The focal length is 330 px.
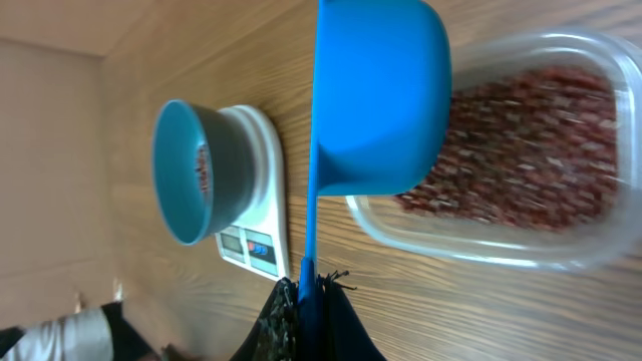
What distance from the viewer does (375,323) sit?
31.8 centimetres

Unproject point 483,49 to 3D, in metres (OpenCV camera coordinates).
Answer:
(0.093, -0.074, 0.183)

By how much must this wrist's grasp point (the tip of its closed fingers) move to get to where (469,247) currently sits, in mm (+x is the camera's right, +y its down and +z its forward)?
(89, 5, 94)

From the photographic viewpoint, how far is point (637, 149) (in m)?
0.149

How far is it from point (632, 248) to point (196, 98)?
56.4 centimetres

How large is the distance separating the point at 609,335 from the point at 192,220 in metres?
0.411

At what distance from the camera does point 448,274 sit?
0.859 feet

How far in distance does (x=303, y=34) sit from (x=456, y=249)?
0.279 m

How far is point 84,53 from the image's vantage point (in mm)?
906

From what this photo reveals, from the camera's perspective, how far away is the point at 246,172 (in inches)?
14.02

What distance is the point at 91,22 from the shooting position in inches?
28.76

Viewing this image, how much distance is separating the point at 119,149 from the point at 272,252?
73.4 cm

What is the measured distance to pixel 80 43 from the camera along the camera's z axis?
0.845m

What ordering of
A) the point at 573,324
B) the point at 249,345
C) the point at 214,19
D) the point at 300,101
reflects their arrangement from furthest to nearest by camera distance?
the point at 214,19 → the point at 300,101 → the point at 573,324 → the point at 249,345

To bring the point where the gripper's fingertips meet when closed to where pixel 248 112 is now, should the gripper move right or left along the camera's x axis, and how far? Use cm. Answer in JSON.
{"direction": "left", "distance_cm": 8.5}

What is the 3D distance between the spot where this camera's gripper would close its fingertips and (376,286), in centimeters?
23.6

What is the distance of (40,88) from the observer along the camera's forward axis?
87.1 cm

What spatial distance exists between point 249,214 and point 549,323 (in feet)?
1.026

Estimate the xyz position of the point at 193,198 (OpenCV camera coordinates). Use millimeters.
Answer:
(-172, 26, 445)

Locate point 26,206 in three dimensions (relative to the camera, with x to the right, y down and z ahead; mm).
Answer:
(-784, 73, 865)

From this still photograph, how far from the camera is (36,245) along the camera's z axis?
0.885 m

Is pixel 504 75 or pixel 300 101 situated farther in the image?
pixel 300 101

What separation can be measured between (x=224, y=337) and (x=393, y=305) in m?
0.369

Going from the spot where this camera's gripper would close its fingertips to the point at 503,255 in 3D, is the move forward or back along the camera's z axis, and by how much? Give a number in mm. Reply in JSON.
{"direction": "forward", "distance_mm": 102}

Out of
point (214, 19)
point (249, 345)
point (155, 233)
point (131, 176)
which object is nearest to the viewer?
point (249, 345)

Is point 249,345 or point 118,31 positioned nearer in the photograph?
point 249,345

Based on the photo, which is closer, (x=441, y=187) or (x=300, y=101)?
(x=441, y=187)
